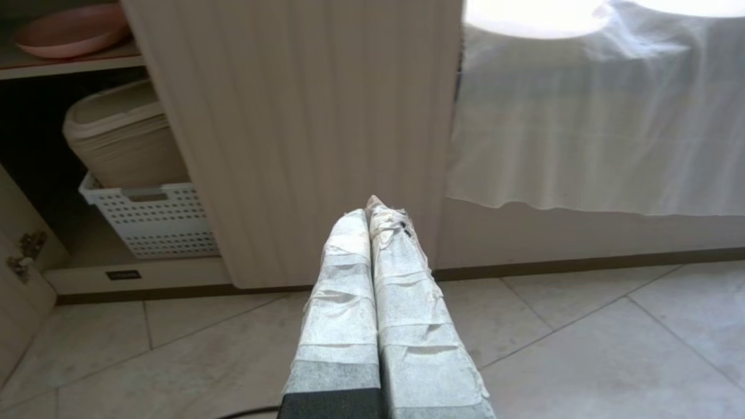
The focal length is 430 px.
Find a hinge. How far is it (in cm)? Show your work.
Location: (31, 242)
Edges: (15, 273), (35, 231)
Span in pixels = √((35 − 15)² + (273 − 231)²) = 47 px
Real span ≈ 9.1 cm
Distance from the camera = focal length × real span / span in pixels = 430 × 9.1 / 47 = 83.3 cm
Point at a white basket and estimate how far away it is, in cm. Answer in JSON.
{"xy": [157, 215], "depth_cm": 83.5}
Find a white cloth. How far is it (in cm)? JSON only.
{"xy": [607, 123], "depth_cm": 63.2}
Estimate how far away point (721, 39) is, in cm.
57.5
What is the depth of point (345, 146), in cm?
64.9
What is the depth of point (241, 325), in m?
0.88
